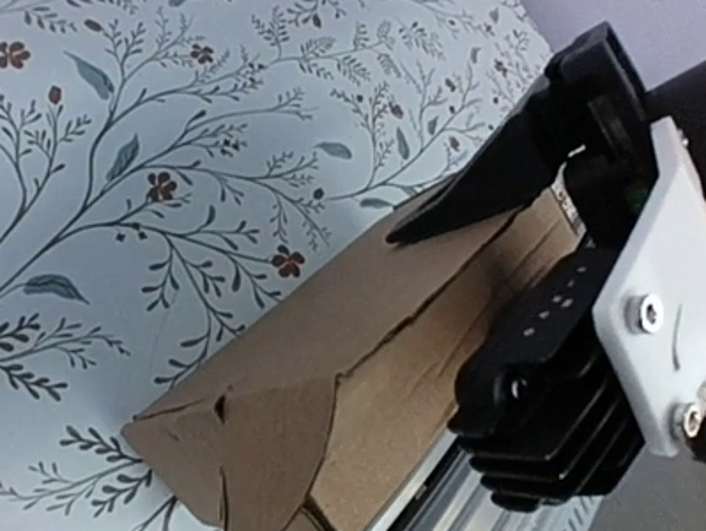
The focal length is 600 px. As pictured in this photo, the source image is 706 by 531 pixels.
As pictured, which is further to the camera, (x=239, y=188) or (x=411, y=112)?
(x=411, y=112)

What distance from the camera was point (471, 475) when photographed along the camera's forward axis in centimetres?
33.9

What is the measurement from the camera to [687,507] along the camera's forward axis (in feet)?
1.745

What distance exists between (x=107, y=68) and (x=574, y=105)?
21.9 cm

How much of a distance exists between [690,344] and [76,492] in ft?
0.685

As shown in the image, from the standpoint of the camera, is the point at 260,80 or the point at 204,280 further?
the point at 260,80

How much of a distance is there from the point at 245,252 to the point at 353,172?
96mm

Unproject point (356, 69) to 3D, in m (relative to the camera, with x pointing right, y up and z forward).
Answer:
(0.004, 0.129, 0.385)

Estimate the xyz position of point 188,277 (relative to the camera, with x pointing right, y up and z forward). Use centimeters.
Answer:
(-7.3, -0.5, 26.2)

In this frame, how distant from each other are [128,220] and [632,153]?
20.3cm

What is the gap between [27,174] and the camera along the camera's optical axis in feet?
0.741

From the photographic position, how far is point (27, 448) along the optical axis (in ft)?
0.641

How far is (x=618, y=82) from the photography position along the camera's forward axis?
0.140m

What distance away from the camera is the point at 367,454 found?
0.504 ft

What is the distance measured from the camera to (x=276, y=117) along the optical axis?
0.326 meters

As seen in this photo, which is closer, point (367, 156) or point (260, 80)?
point (260, 80)

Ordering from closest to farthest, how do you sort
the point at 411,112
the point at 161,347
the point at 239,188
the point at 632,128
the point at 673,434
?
the point at 673,434
the point at 632,128
the point at 161,347
the point at 239,188
the point at 411,112

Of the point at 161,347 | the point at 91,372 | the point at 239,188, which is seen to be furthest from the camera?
the point at 239,188

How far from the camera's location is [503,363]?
0.100m

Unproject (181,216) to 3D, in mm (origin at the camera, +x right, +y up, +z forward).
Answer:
(-79, 23, 269)

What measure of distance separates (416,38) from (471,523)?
346 mm

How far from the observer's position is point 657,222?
107mm

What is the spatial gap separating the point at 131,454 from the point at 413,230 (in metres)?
0.140
